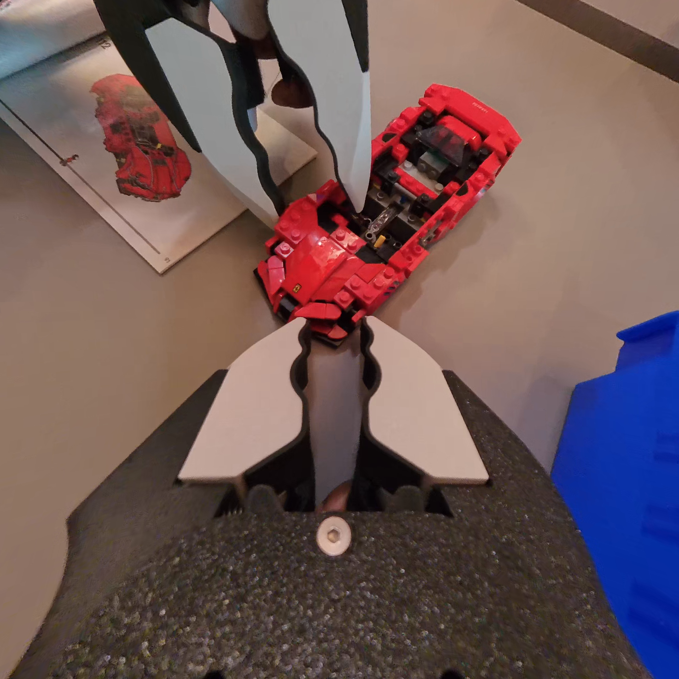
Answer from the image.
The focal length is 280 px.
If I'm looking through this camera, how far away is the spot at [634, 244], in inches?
7.3
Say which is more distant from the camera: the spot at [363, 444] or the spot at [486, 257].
spot at [486, 257]
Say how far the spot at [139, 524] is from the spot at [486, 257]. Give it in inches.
7.8
